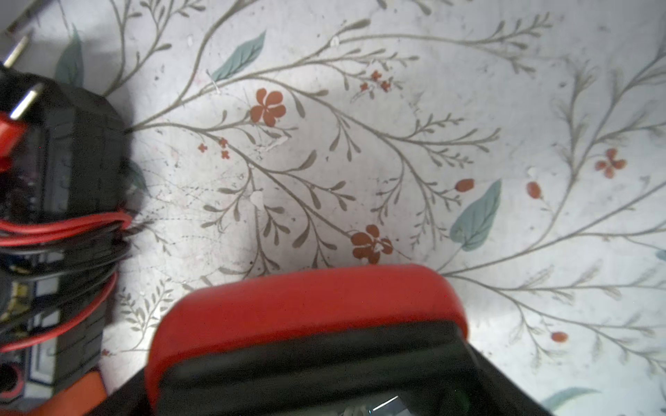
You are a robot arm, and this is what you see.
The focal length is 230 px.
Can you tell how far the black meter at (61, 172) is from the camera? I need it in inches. Approximately 3.5 inches.
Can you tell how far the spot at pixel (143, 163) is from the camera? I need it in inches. Approximately 4.5 inches.
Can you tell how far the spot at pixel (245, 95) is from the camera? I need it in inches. Approximately 4.2 inches.
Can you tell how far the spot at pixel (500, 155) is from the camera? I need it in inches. Approximately 4.3 inches.
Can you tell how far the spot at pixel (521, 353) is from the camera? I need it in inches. Approximately 4.8 inches.
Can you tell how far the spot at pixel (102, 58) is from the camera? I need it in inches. Approximately 4.2 inches.
